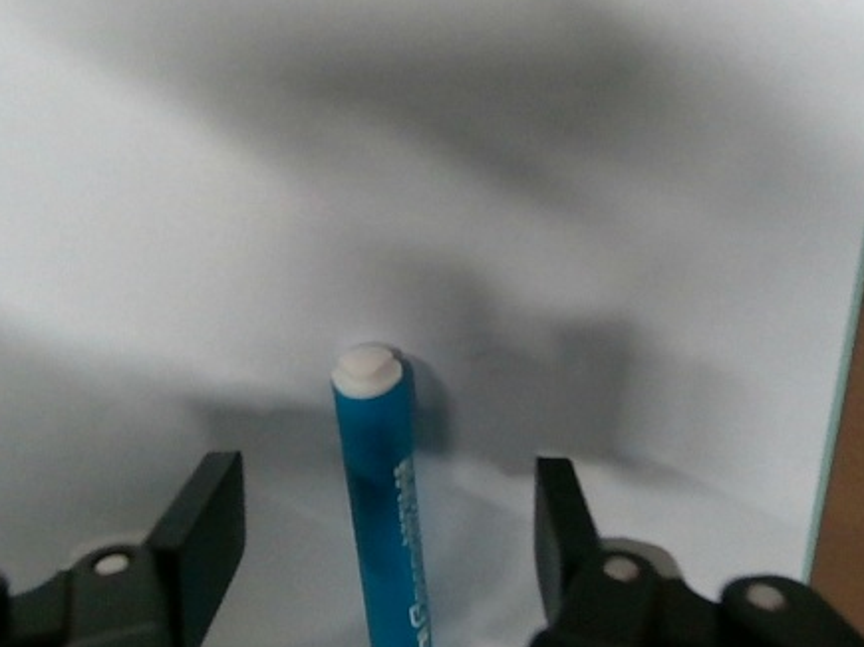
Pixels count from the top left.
how far to the blue marker at (384, 513) from gripper tips in each direction
Use inches.
left: 0.1 / down: 0.2 / forward: 0.1

